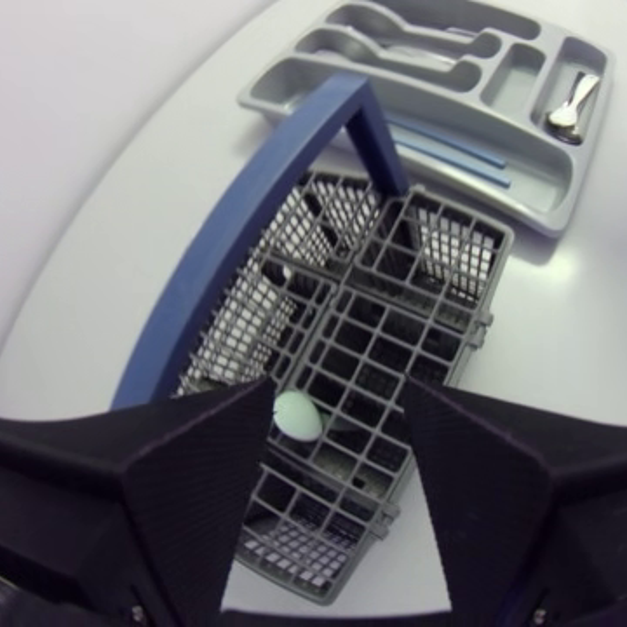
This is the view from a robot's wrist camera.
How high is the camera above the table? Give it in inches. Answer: About 12.0 inches.
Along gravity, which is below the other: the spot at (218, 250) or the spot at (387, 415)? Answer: The spot at (387, 415).
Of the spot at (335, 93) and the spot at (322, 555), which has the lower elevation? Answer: The spot at (322, 555).
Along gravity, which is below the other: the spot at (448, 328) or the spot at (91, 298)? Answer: The spot at (91, 298).
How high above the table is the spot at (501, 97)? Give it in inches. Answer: About 0.7 inches.
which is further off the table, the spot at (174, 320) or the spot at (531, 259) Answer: The spot at (174, 320).
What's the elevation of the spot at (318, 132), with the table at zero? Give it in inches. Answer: About 8.3 inches.
